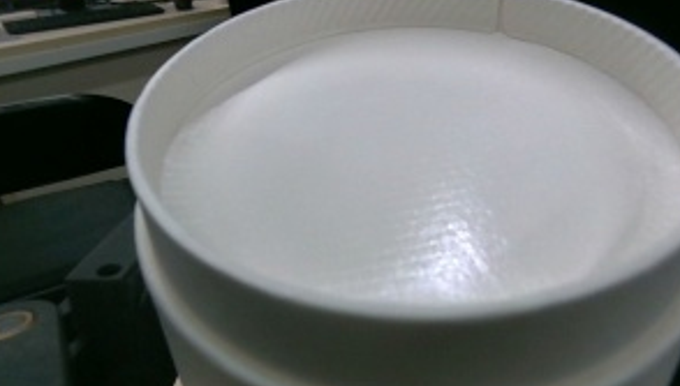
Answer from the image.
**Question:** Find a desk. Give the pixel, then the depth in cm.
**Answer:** (89, 38), 137 centimetres

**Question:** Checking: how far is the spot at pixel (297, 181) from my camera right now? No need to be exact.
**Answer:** Around 8 centimetres

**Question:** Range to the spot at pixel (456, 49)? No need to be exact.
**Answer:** Around 11 centimetres

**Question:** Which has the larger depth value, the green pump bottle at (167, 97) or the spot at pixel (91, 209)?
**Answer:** Not in the image

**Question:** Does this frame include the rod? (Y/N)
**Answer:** N

